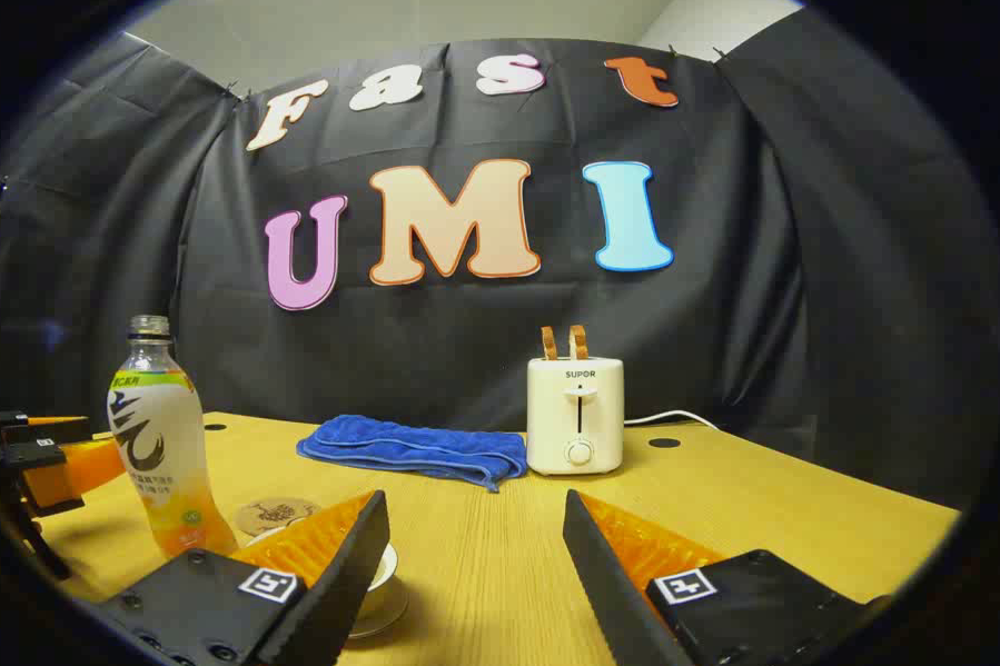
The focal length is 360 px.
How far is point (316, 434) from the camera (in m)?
0.52
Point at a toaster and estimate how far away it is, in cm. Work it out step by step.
Position in the image: (576, 416)
Opposite edges: (526, 415), (623, 415)
Apparent size = 623 - 526 = 97 px
Physical size ~ 12.0 cm
Depth = focal length * physical size / apparent size = 360 * 12.0 / 97 = 44.5 cm
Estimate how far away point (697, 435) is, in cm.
53.7
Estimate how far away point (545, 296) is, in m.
0.72
